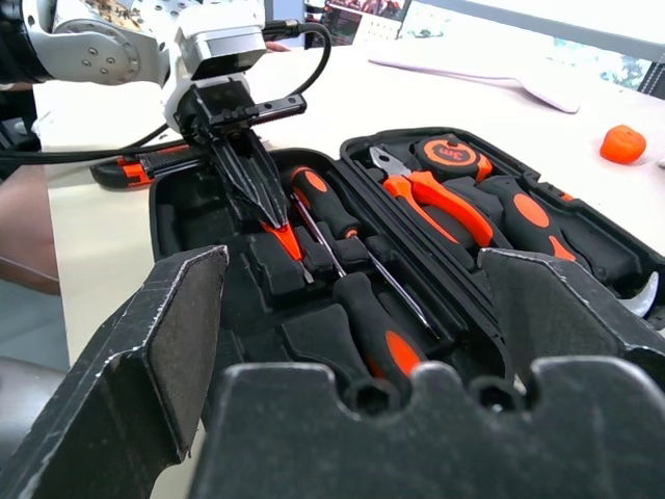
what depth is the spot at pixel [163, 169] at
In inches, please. 11.2 inches
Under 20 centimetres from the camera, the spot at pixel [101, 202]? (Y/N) N
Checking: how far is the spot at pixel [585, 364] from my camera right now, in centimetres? 5.2 centimetres
